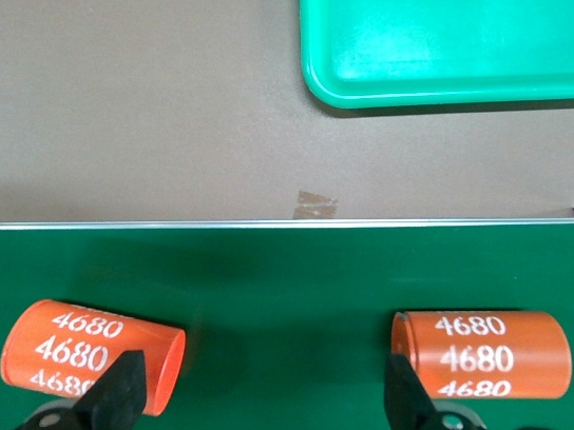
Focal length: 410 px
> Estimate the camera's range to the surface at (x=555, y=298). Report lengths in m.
0.230 m
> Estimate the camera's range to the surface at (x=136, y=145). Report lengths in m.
0.300 m
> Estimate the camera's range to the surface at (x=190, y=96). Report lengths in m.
0.295 m
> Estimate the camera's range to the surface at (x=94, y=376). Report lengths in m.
0.191 m
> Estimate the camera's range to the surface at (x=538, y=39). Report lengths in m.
0.281 m
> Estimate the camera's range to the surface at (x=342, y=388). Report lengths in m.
0.240 m
